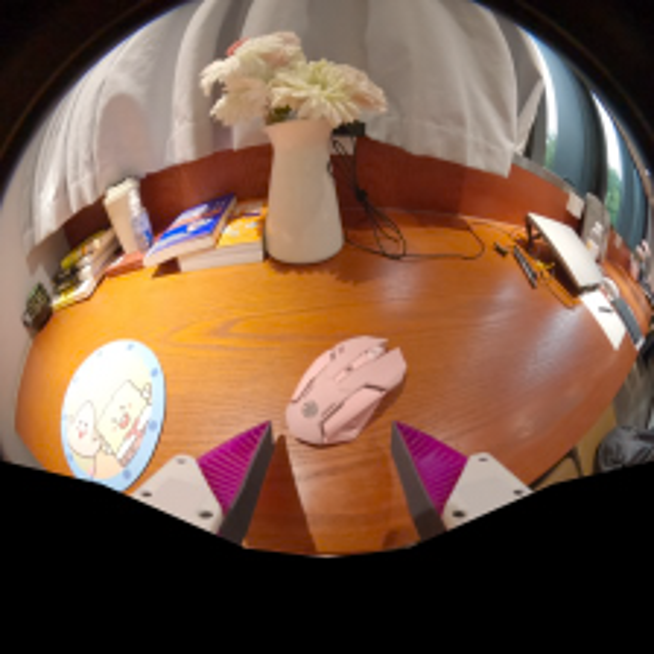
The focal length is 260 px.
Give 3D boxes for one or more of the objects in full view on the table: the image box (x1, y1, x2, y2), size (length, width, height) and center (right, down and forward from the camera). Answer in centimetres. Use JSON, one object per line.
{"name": "pink computer mouse", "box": [286, 336, 406, 444], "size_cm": [11.7, 6.2, 3.9], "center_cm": [1.7, 5.4, 21.5]}

